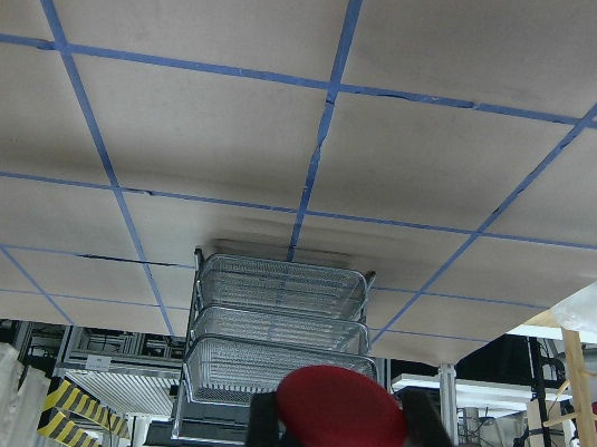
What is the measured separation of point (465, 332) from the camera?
1.085 meters

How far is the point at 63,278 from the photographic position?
3.221ft

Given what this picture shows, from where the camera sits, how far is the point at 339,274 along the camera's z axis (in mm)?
823

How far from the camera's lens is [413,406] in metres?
0.143

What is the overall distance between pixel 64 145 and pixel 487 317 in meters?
0.791

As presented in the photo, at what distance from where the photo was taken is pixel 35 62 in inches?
18.70

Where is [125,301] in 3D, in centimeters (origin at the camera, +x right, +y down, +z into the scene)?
(-36.1, 16.3, 107.7)

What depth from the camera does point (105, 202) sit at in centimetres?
70.2

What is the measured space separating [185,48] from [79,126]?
18.0 cm

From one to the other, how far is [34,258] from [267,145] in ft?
1.850

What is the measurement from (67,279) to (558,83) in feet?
2.905

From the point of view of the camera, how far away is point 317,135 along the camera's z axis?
21.19 inches

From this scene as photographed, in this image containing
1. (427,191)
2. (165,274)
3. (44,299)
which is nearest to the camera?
(427,191)

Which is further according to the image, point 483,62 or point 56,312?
point 56,312

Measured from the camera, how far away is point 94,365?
1857 millimetres

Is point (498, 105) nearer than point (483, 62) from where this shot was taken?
No

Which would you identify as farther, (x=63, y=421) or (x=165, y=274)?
(x=63, y=421)

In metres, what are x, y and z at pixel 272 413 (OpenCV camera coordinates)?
(-0.007, 0.052, 0.141)

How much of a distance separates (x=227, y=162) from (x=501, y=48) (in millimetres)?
309

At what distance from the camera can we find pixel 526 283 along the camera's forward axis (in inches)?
32.85

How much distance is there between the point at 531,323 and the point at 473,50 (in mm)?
896

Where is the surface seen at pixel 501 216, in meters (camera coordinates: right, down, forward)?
(0.256, -0.008, 0.654)

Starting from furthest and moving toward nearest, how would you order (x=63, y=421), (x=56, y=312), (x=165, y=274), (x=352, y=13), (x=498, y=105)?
(x=63, y=421)
(x=56, y=312)
(x=165, y=274)
(x=498, y=105)
(x=352, y=13)
